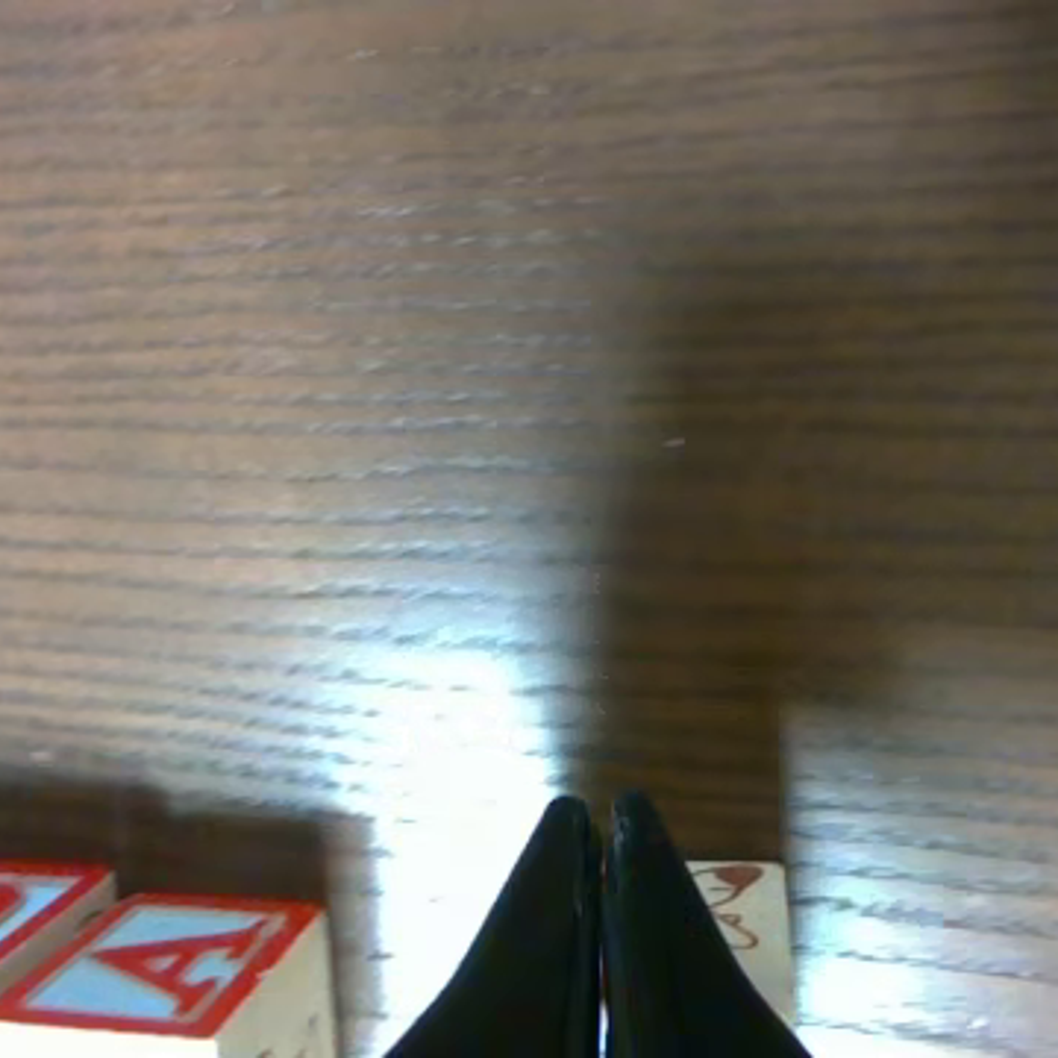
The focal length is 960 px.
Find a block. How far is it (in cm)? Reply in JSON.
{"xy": [189, 980], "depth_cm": 11.1}
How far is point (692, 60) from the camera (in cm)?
10.9
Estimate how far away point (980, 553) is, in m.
0.110
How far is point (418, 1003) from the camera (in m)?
0.128
